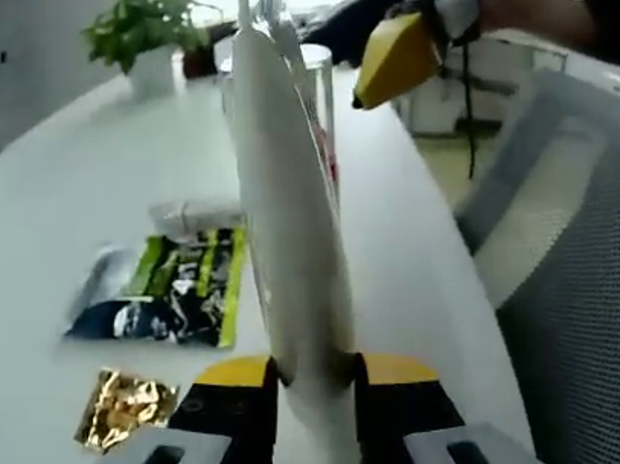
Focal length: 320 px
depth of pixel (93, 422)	14.9 centimetres
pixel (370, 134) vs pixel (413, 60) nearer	pixel (413, 60)
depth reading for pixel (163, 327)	20.9 centimetres
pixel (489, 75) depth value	171.5 centimetres
